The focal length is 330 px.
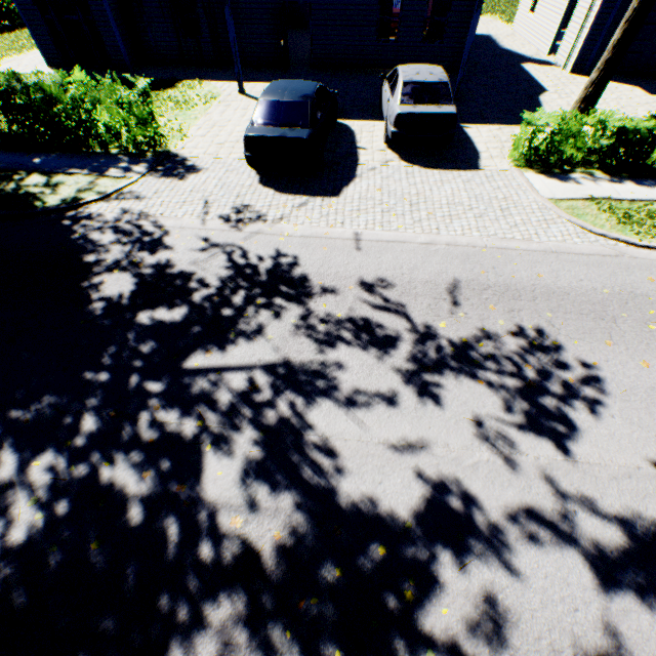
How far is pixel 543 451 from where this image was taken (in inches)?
167

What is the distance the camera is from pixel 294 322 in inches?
221

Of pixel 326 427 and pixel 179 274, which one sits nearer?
pixel 326 427

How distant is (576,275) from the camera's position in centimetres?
636

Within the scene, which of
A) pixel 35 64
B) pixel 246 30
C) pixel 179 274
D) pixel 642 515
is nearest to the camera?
pixel 642 515

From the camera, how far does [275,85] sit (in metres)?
8.68

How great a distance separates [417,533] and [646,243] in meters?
7.66

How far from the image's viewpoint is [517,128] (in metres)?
11.0

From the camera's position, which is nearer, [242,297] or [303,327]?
[303,327]

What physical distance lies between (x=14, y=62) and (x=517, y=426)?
26.4 meters

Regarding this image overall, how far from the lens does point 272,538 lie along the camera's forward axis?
364 centimetres

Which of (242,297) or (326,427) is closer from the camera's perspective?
(326,427)

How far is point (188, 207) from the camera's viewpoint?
7.88 m

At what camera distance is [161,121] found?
37.3ft

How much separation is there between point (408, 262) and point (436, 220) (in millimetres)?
1700

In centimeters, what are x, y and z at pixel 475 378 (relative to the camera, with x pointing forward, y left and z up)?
(491, -220, -76)

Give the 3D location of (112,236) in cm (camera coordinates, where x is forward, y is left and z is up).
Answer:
(718, 472, 201)

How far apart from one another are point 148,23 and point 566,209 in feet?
63.4

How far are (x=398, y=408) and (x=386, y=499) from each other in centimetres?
120

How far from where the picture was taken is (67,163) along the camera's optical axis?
9.22 meters

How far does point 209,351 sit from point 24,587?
3213mm

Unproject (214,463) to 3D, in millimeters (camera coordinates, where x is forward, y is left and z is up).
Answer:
(4152, 1434, -1719)

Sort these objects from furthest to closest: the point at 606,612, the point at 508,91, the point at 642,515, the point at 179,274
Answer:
the point at 508,91 > the point at 179,274 > the point at 642,515 > the point at 606,612
